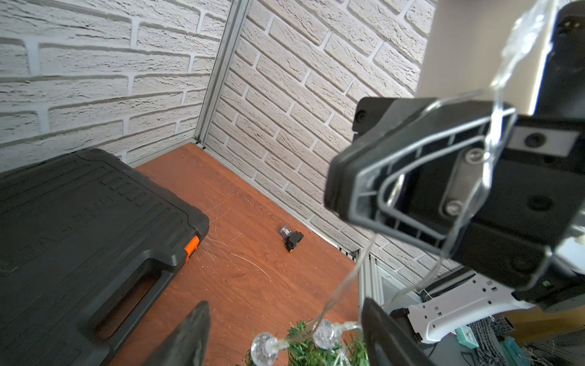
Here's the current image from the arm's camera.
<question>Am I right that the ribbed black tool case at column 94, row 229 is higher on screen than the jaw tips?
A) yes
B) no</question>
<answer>A)</answer>
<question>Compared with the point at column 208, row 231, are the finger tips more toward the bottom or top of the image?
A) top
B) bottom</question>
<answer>B)</answer>
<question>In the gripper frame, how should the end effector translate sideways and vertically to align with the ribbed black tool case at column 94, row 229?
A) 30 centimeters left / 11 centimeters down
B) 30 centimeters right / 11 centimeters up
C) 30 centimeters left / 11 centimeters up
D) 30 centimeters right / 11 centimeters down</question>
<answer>A)</answer>
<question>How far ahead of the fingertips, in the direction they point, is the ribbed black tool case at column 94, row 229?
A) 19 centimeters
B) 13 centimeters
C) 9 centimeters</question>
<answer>A)</answer>
